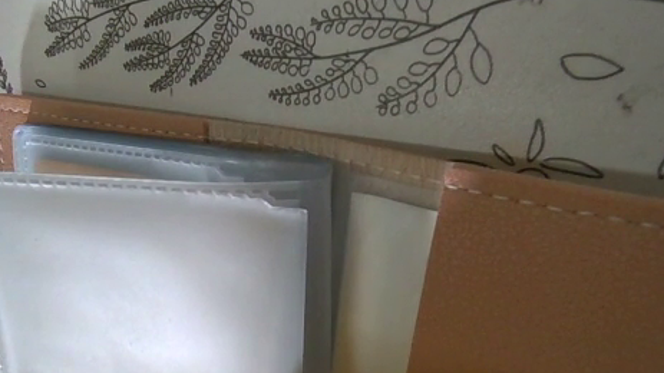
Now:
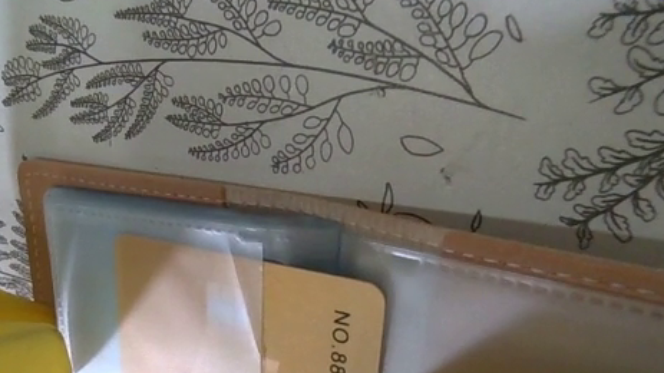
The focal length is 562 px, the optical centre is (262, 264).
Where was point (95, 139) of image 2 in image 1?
[153, 89]
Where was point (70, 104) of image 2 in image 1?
[125, 47]
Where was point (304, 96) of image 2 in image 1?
[427, 13]
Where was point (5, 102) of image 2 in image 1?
[48, 52]
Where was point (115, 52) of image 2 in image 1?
out of view
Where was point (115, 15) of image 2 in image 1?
out of view
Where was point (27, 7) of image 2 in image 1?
out of view
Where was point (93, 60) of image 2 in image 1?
out of view
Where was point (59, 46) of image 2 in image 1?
out of view
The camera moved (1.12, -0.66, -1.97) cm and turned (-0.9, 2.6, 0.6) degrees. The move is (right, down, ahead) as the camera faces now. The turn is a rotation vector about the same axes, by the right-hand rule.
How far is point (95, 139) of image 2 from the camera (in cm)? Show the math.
Same point in image 1: (153, 89)
Lens distortion: small
With the camera's turn undone = (153, 89) rotated by (0.9, -2.6, -0.6) degrees = (124, 79)
Shift in y = 79 - 139 = -60 px
Pixels from centre = 79 - 264 = -185 px
Depth = (focal length · move down - pixels from centre · move ahead) / shift = (562 · (-0.66) - (-185) · (-1.97)) / (-60) = (-370.92 - 364.45) / (-60) = -735.37 / (-60) = 12.3 cm
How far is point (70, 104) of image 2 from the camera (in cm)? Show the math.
Same point in image 1: (125, 47)
Lens distortion: small
With the camera's turn undone = (125, 47) rotated by (0.9, -2.6, -0.6) degrees = (94, 36)
Shift in y = 36 - 104 = -68 px
Pixels from centre = 36 - 264 = -228 px
Depth = (focal length · move down - pixels from centre · move ahead) / shift = (562 · (-0.66) - (-228) · (-1.97)) / (-68) = (-370.92 - 449.16) / (-68) = -820.08 / (-68) = 12.1 cm
